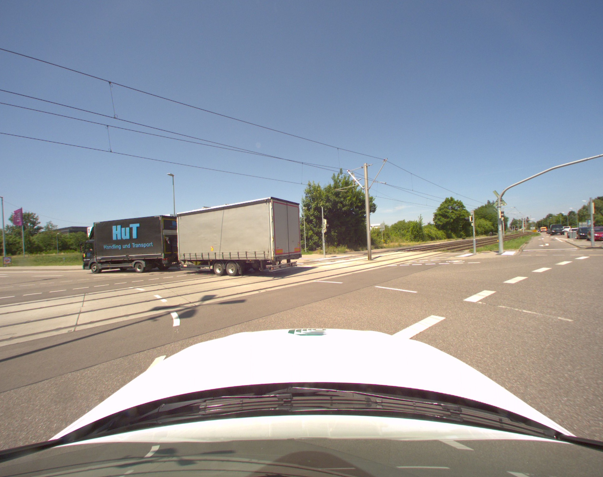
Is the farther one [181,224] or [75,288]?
[181,224]

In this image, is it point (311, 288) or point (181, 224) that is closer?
point (311, 288)

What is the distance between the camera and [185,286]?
388 inches

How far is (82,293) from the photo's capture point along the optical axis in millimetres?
9395

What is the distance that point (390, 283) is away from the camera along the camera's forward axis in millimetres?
7959

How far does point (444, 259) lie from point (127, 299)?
52.8ft

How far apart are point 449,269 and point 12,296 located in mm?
18194

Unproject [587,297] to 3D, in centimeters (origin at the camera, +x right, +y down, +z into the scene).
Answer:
(630, 127, 506)

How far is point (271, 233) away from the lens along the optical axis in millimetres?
10830

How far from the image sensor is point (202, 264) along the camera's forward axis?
15.2 m

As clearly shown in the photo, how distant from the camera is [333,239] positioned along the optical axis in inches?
1188

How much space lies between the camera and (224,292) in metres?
8.26

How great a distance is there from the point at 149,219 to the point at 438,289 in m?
16.8

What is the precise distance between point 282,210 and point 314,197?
57.8ft

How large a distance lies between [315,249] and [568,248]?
21.7 metres

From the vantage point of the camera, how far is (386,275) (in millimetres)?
9666

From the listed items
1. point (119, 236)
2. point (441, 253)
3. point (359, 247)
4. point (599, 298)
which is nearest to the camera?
point (599, 298)

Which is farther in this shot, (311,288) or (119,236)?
(119,236)

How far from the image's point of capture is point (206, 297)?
7.71 m

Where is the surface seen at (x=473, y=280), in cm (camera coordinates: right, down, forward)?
(559, 134, 751)

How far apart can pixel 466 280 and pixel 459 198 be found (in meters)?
67.6

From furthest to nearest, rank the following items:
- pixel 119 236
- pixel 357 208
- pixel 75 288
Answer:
pixel 357 208
pixel 119 236
pixel 75 288

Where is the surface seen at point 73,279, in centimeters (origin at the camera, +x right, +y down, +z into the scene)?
(-1373, 243, 1416)
